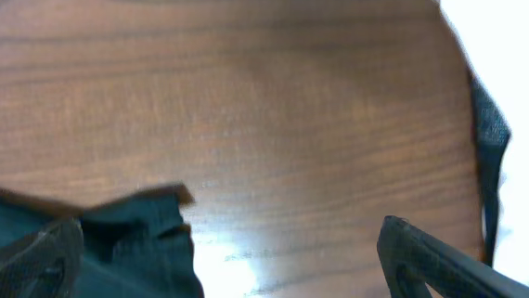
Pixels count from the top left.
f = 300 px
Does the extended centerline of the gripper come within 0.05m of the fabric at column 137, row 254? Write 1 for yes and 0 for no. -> 0
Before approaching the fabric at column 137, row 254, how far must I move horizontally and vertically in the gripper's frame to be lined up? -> Left by 0.067m, down by 0.101m
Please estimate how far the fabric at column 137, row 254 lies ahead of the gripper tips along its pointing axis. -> Roughly 0.087m
